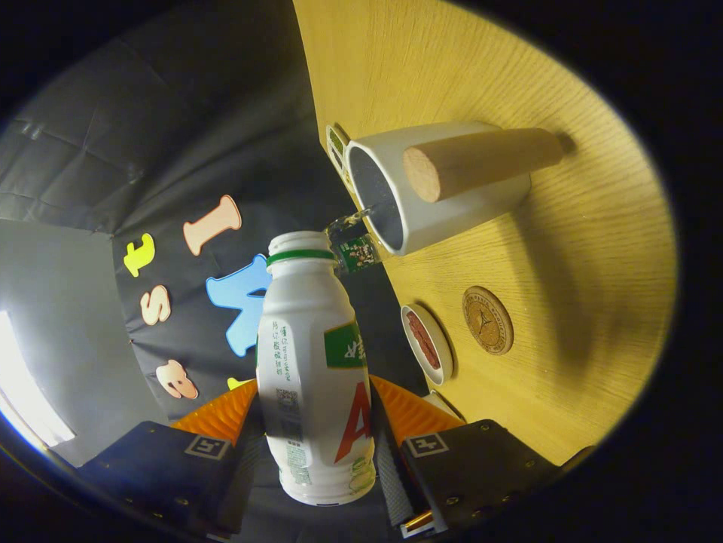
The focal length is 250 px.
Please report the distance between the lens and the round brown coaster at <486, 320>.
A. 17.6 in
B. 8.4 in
B
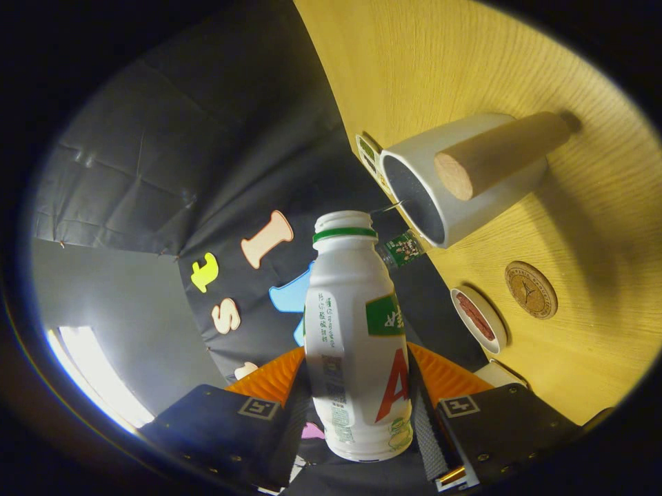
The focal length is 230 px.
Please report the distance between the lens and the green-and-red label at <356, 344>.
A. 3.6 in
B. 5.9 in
A
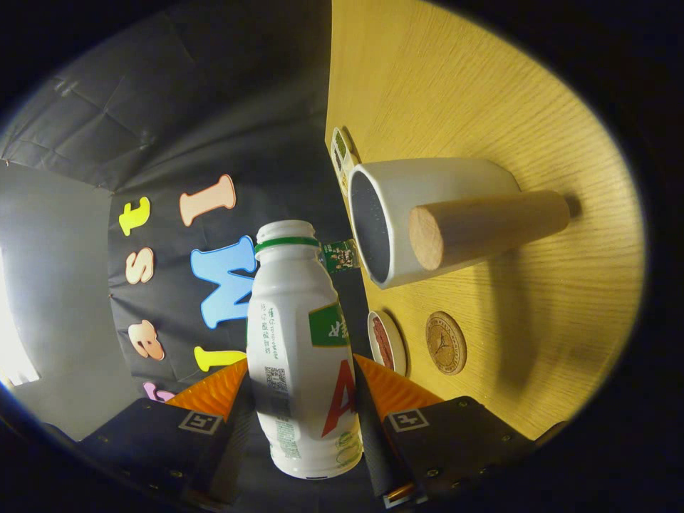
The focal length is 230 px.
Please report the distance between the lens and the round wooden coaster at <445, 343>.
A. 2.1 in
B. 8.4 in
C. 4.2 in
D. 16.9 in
B
